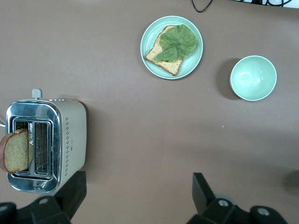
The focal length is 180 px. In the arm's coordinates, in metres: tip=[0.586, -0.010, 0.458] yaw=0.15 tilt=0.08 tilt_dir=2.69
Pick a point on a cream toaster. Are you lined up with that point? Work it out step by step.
Cream toaster: at (47, 145)
Spot straight below the gripper: (157, 126)
Gap right in the image: about -0.292 m
Gap up in the image: about -0.029 m
Image right, in the arm's axes = (cos(yaw), sin(yaw)) = (cos(0.15), sin(0.15)) = (0.989, 0.149)
Image up, in the arm's axes = (-sin(yaw), cos(yaw)) = (-0.149, 0.989)
Move = gap right * image right + gap up * image up = -0.292 * (0.989, 0.149) + (-0.029) * (-0.149, 0.989) = (-0.284, -0.072) m
New position = tip + move = (0.586, -0.010) + (-0.284, -0.072) = (0.302, -0.082) m
Distance to move = sqrt((-0.284)^2 + (-0.072)^2) = 0.293 m
Lined up (within 0.02 m)? 0.293 >= 0.02, so no
